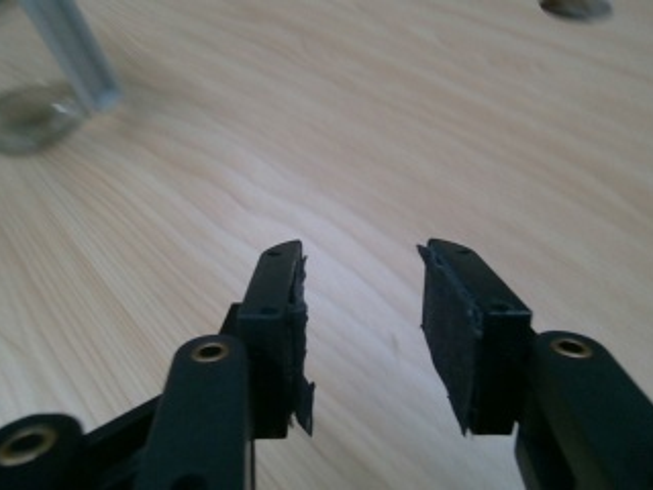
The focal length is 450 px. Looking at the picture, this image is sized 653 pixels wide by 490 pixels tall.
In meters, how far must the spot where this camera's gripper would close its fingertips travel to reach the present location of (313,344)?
0.07

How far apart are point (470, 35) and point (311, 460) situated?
28.6 centimetres

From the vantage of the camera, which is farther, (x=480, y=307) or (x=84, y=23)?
(x=84, y=23)

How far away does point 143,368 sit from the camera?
16.8 cm

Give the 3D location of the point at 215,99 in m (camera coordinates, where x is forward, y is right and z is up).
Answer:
(0.272, -0.068, 0.090)

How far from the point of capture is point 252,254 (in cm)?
19.8

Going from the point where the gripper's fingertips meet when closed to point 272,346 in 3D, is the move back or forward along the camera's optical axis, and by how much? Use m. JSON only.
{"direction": "back", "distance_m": 0.039}

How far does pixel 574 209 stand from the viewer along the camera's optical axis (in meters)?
0.20

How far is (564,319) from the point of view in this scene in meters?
0.17

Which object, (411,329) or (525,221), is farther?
(525,221)

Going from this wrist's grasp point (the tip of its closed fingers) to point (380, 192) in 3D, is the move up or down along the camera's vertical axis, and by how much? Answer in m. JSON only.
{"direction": "up", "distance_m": 0.032}

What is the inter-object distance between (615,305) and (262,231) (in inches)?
5.91

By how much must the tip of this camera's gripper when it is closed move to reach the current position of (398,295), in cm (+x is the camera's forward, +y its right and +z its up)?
(6.9, 2.0, -1.4)

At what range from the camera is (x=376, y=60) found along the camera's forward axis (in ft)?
0.95

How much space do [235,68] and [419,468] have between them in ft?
0.85

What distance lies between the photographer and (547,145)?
0.756ft

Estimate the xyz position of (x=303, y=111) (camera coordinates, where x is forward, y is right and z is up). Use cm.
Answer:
(26.0, -1.4, 7.8)

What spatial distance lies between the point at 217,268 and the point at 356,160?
92 mm

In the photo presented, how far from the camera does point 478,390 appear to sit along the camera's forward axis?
7.4cm

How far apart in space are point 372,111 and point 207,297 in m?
0.14

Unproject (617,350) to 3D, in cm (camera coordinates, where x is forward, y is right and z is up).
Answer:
(16.2, 10.7, -3.9)

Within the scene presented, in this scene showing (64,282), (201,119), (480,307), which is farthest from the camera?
(201,119)

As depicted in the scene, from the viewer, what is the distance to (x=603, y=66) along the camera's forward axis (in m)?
0.27

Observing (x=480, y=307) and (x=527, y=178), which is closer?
(x=480, y=307)

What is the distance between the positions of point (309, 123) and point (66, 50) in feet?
0.43

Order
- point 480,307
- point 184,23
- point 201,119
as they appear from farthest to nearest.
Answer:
point 184,23, point 201,119, point 480,307

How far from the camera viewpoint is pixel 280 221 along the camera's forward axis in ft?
0.68
